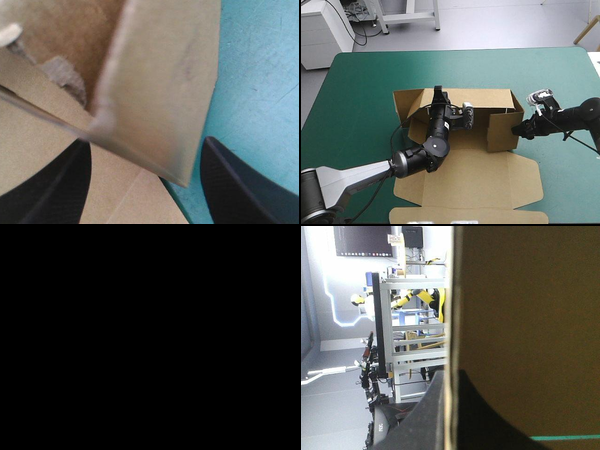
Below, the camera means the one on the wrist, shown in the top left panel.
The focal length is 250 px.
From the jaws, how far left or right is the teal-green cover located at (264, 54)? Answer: That's 10.9 cm to the right.
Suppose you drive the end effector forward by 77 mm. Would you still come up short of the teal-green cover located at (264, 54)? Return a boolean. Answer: True
